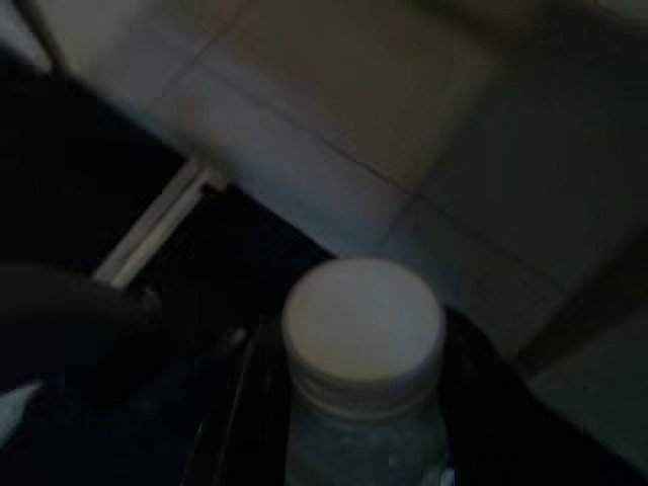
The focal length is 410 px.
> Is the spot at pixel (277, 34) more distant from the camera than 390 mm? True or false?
true
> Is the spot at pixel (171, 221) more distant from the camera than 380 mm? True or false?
true
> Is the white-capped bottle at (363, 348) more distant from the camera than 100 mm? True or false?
false
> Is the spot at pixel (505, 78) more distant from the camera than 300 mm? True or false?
true
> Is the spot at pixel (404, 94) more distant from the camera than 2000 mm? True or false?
false
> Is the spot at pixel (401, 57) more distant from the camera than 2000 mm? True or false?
false
